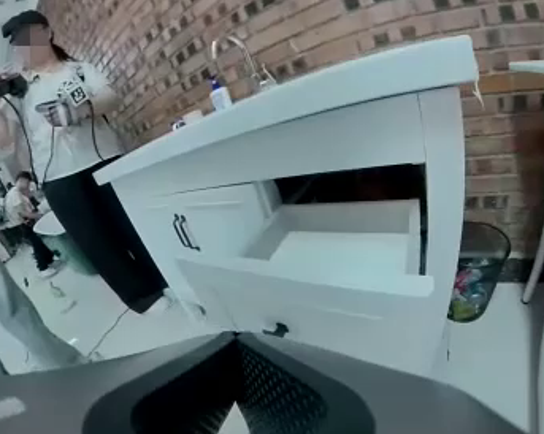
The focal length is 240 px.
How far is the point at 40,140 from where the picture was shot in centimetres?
72.1

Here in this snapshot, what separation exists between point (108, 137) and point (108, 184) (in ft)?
0.753

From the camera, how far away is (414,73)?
0.729 feet

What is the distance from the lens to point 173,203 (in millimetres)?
632

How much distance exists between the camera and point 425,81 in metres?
0.221

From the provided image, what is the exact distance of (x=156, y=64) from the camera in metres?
1.014

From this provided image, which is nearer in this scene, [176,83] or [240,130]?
[240,130]

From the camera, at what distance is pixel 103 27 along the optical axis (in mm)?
1012

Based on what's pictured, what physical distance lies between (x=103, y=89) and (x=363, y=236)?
124.2cm

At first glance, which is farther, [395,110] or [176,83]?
[176,83]

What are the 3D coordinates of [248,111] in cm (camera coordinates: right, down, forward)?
(-3.4, -16.1, 34.5)

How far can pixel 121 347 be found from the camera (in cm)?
98.3

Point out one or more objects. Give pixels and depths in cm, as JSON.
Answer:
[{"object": "drawer", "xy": [348, 251], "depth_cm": 41.5}]

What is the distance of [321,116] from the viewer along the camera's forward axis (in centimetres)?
33.2

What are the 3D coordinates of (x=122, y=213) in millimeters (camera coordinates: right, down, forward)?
(-710, -20, 1010)

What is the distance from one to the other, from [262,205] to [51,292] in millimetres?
2304

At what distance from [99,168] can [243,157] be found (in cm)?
86.3

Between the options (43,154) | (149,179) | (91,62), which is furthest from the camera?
(91,62)
